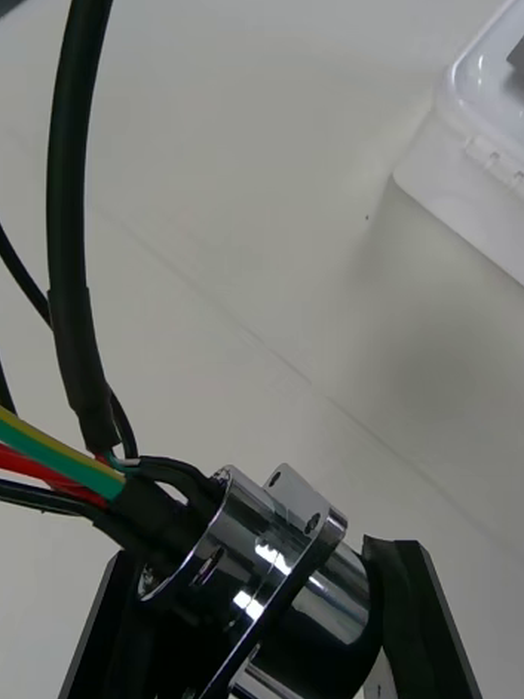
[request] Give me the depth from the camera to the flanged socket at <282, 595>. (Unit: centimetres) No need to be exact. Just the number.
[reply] 9
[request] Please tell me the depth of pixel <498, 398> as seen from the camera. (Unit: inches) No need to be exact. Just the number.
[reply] 14
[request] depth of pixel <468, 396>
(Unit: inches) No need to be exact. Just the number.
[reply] 14
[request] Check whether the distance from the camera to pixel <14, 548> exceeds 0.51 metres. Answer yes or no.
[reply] No
